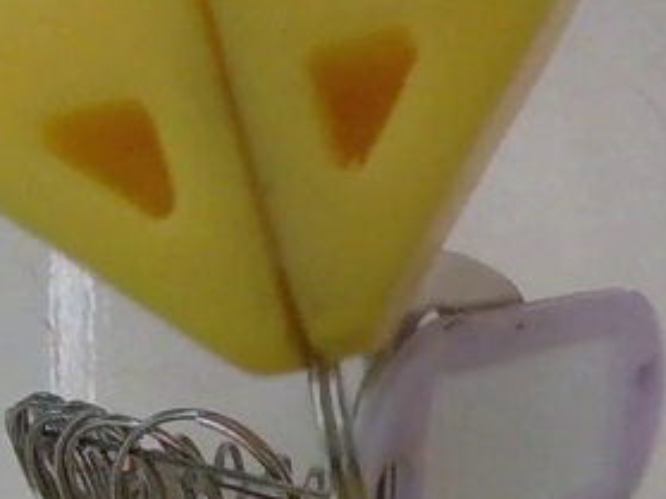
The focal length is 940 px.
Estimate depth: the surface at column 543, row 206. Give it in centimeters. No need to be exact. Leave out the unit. 27
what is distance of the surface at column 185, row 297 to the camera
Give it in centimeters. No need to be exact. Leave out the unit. 5
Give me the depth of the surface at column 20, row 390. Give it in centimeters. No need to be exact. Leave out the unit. 27
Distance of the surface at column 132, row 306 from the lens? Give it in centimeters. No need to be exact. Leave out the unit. 28
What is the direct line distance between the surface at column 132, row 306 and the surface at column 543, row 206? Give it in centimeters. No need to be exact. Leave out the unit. 12
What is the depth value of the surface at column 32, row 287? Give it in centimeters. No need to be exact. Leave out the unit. 28
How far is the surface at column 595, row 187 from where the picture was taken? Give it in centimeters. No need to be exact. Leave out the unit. 27
